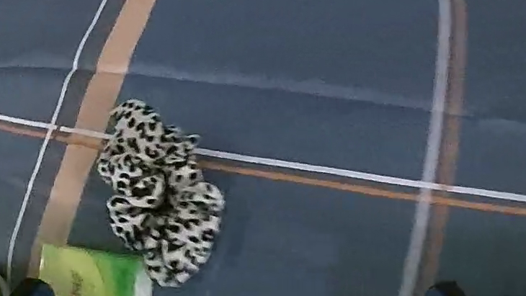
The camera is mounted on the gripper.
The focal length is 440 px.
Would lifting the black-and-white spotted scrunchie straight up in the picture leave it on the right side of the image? no
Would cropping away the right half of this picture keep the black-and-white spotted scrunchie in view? yes
